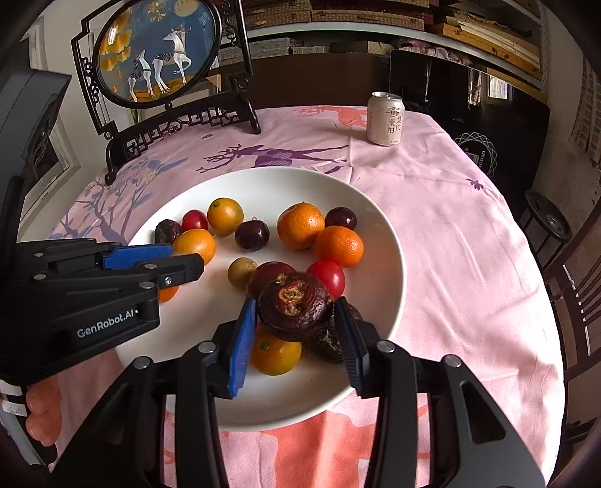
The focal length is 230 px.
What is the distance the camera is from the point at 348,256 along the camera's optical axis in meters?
0.164

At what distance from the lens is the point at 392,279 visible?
0.151 meters

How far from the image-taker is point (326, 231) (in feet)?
0.570

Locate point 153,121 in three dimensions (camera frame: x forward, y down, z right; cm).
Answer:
(39.6, -28.1, -32.9)

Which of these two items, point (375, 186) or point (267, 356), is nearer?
point (267, 356)

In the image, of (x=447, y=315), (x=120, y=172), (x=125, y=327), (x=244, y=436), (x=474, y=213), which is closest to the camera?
(x=125, y=327)

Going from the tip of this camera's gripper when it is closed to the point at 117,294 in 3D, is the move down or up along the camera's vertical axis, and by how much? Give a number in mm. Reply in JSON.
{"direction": "up", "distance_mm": 19}

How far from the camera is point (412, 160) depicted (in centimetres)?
30.0

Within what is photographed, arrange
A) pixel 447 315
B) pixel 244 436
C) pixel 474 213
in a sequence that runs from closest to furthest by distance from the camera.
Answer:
pixel 244 436 → pixel 447 315 → pixel 474 213

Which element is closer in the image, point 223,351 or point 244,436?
point 223,351

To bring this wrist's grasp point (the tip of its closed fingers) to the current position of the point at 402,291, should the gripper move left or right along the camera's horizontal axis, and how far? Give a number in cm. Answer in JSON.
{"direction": "right", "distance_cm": 6.8}

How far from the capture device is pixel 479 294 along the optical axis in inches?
6.05

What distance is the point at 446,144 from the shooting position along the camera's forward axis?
13.49 inches

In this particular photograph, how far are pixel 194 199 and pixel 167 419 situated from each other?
0.223 meters

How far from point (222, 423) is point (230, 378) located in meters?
0.064

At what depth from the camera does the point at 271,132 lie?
0.423 meters

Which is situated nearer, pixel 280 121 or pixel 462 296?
pixel 462 296

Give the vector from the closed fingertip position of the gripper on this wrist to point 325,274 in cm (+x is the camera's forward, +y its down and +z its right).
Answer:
(2.5, -1.7, 1.8)

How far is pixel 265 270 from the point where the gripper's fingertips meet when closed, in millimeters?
37

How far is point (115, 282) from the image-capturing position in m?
0.070

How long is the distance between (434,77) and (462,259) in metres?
3.095

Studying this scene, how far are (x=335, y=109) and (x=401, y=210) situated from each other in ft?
1.327

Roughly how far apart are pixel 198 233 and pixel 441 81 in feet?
9.951

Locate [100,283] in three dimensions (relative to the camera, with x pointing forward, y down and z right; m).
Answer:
(0.064, 0.015, -0.076)

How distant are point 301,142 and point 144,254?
1.041 ft

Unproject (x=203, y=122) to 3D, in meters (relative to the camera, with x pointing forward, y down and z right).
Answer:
(0.443, -0.281, -0.215)

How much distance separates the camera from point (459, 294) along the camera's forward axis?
160mm
